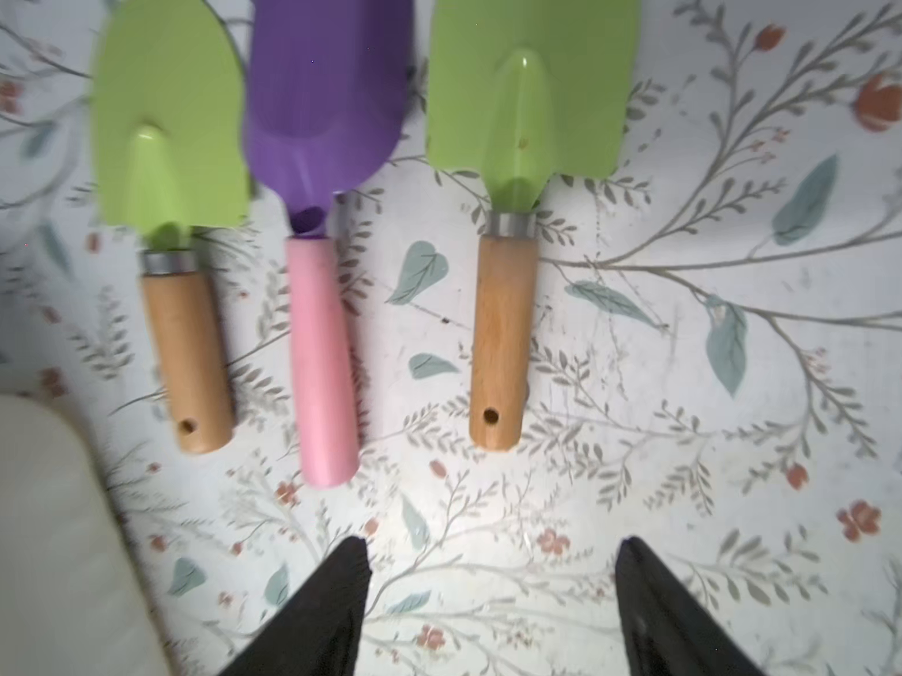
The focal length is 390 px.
Input: Along the approach direction, how far must the gripper still advance to reach the purple scoop @ column 324, row 90? Give it in centimetres.
Output: 9.0
Input: If you want to line up with the purple scoop @ column 324, row 90, is it a left or a right move?
Output: left
Input: What vertical jog, in the gripper's own frame, puts the fingertips in line with the purple scoop @ column 324, row 90? Give it in centimetres.
Output: up by 9.9
